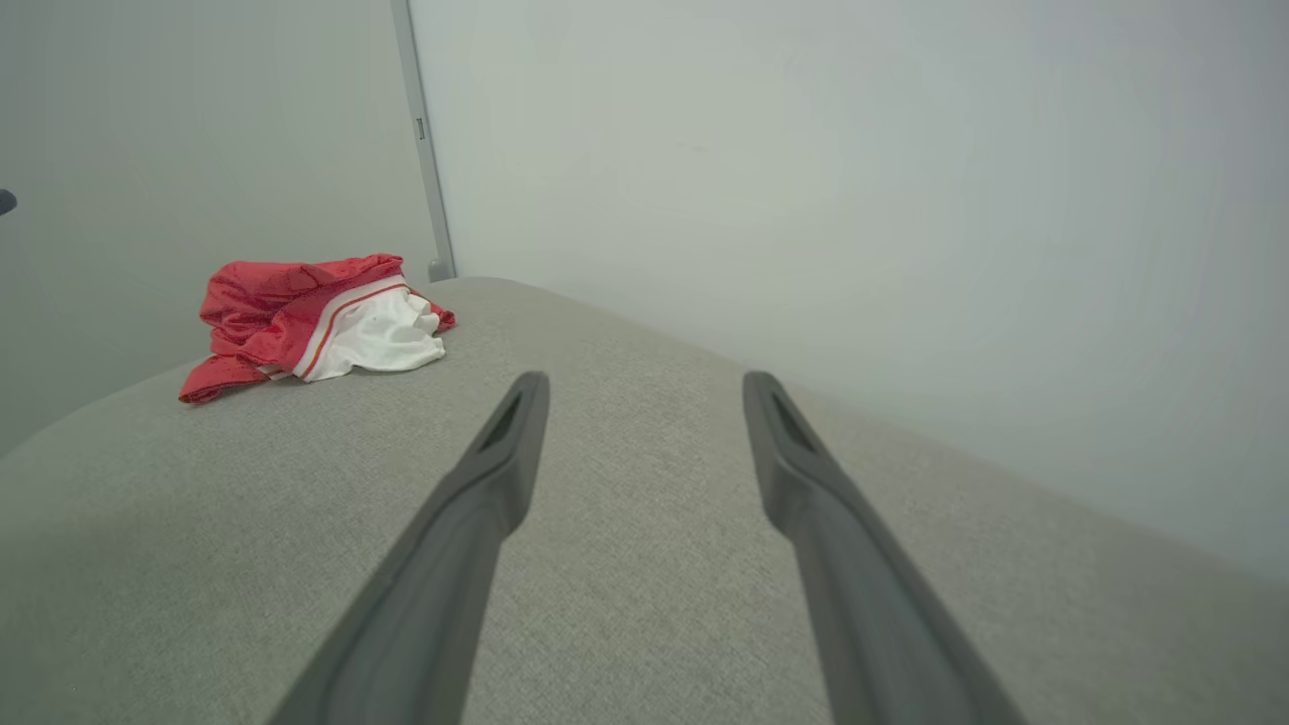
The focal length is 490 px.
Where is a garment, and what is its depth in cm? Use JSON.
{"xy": [310, 320], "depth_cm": 43.5}
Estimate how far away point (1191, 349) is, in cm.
38.2
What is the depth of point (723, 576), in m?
0.256
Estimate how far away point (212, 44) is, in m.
0.649
